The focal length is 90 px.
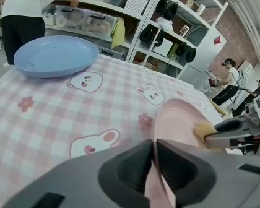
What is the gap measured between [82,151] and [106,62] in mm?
275

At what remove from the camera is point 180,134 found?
16.8 cm

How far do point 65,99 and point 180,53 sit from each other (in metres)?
1.554

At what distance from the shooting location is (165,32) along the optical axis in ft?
3.302

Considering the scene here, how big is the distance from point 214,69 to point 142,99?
3.134 meters

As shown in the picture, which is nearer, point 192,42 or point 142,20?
point 142,20

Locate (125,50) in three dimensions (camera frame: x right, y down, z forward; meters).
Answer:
(-0.096, -0.796, 1.291)

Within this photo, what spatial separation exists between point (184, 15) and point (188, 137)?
6.432 ft

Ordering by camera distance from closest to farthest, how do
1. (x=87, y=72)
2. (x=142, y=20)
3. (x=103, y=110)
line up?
(x=103, y=110), (x=87, y=72), (x=142, y=20)

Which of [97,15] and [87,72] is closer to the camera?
[87,72]

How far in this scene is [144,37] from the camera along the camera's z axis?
3.513 ft

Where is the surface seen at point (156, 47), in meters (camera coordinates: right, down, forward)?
(0.376, -0.860, 1.224)

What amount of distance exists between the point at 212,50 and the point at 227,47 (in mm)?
1271

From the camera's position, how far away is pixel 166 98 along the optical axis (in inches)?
10.92

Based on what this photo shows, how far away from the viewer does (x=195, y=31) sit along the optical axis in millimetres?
1142

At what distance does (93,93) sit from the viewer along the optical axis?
0.685 feet

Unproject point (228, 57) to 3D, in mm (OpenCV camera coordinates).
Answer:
(2826, -1326, 1537)

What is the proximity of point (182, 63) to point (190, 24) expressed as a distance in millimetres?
904

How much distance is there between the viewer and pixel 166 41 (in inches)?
44.26

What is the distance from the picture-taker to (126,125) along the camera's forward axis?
0.183 meters

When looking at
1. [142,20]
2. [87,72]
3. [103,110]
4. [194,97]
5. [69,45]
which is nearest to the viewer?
[103,110]

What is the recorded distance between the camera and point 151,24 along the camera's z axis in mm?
947

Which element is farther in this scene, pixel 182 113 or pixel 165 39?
pixel 165 39
